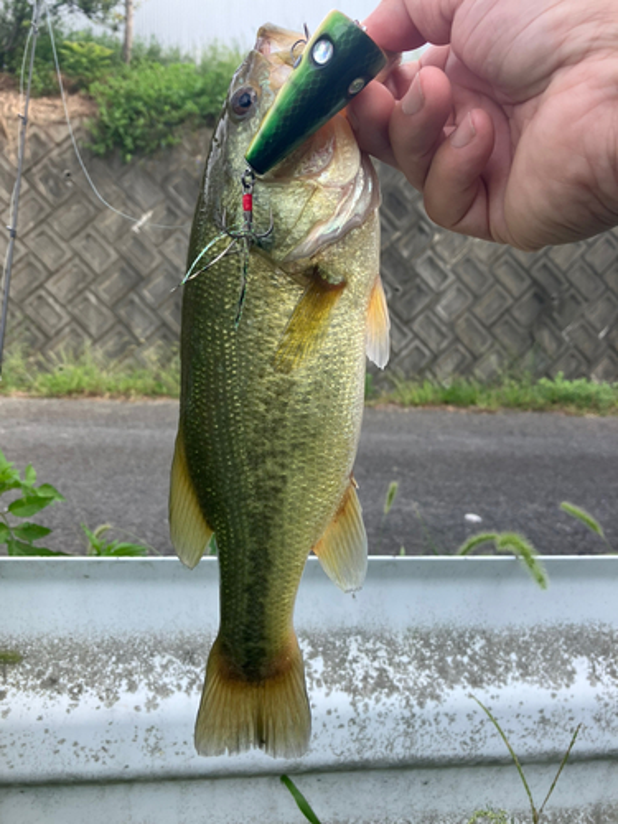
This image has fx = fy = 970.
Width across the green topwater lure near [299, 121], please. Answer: 1.9 cm
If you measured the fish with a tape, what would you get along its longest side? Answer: 31.4 cm
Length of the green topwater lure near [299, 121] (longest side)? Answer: 12.1 cm
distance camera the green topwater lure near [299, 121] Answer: 38.1 cm
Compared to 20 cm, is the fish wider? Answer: No
